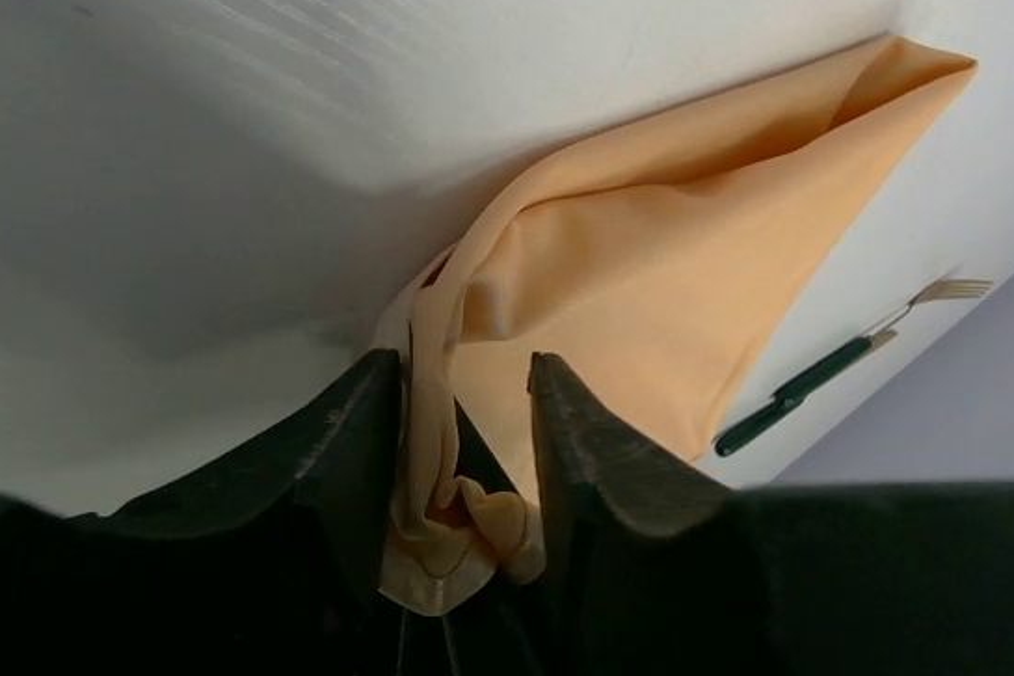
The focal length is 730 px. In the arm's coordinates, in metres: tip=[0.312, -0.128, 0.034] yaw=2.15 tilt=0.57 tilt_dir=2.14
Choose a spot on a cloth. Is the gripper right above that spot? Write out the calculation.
Cloth: at (646, 256)
Where the gripper would land: (421, 304)
Gap right in the image ≈ 0.058 m
Gap up in the image ≈ -0.010 m (measured in the arm's xy plane; from this camera angle, the point appears above the landing spot)
Image right, in the arm's axes = (cos(yaw), sin(yaw)) = (cos(2.15), sin(2.15)) = (-0.547, 0.837)
Image up, in the arm's axes = (-sin(yaw), cos(yaw)) = (-0.837, -0.547)
Move = gap right · image right + gap up · image up = 0.058 · (-0.547, 0.837) + (-0.010) · (-0.837, -0.547) = (-0.023, 0.054) m
Target = tip + move = (0.312, -0.128) + (-0.023, 0.054) = (0.289, -0.074) m
Distance to move = √((-0.023)² + 0.054²) = 0.059 m
Lined up (within 0.02 m)? 0.059 ≥ 0.02, so no
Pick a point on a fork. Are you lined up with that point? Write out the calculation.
Fork: at (787, 399)
Where the gripper would land: (421, 304)
Gap right in the image ≈ 0.244 m
Gap up in the image ≈ -0.285 m
Image right, in the arm's axes = (cos(yaw), sin(yaw)) = (cos(2.15), sin(2.15)) = (-0.547, 0.837)
Image up, in the arm's axes = (-sin(yaw), cos(yaw)) = (-0.837, -0.547)
Move = gap right · image right + gap up · image up = 0.244 · (-0.547, 0.837) + (-0.285) · (-0.837, -0.547) = (0.105, 0.360) m
Target = tip + move = (0.312, -0.128) + (0.105, 0.360) = (0.417, 0.232) m
Distance to move = √(0.105² + 0.360²) = 0.375 m
Lined up (within 0.02 m)? 0.375 ≥ 0.02, so no
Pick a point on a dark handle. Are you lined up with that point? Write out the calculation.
Dark handle: at (845, 356)
Where the gripper would land: (421, 304)
Gap right in the image ≈ 0.296 m
Gap up in the image ≈ -0.278 m
Image right, in the arm's axes = (cos(yaw), sin(yaw)) = (cos(2.15), sin(2.15)) = (-0.547, 0.837)
Image up, in the arm's axes = (-sin(yaw), cos(yaw)) = (-0.837, -0.547)
Move = gap right · image right + gap up · image up = 0.296 · (-0.547, 0.837) + (-0.278) · (-0.837, -0.547) = (0.071, 0.400) m
Target = tip + move = (0.312, -0.128) + (0.071, 0.400) = (0.383, 0.272) m
Distance to move = √(0.071² + 0.400²) = 0.406 m
Lined up (within 0.02 m)? 0.406 ≥ 0.02, so no
